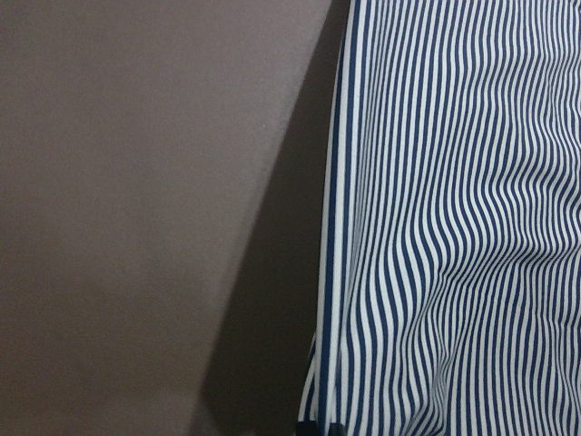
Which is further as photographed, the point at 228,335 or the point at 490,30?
the point at 490,30

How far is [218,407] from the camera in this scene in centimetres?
18.5

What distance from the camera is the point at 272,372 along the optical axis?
19.7 centimetres

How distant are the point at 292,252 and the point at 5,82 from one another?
0.470 ft

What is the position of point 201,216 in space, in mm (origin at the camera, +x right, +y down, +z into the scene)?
(-41, -2, 195)

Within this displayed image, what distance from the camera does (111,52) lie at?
190 millimetres

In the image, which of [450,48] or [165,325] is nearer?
[165,325]

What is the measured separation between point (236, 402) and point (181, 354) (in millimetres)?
33

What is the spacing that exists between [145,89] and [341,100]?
0.090 m

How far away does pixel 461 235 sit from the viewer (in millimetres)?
225

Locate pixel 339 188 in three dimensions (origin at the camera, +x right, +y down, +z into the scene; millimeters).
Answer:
(20, -13, 169)

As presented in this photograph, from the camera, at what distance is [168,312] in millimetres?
183

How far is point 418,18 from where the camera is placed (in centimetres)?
23.6

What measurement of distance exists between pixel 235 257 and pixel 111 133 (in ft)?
0.255

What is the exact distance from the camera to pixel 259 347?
7.73 inches

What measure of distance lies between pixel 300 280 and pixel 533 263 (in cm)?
14.3

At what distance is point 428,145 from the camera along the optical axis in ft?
0.751

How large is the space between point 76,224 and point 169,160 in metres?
0.048

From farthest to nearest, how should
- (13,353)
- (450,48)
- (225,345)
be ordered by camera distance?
(450,48)
(225,345)
(13,353)

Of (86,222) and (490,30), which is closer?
(86,222)

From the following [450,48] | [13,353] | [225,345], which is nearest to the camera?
[13,353]

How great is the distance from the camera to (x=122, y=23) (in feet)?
0.638

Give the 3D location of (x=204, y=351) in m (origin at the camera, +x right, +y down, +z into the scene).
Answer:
(-0.038, 0.058, 0.187)
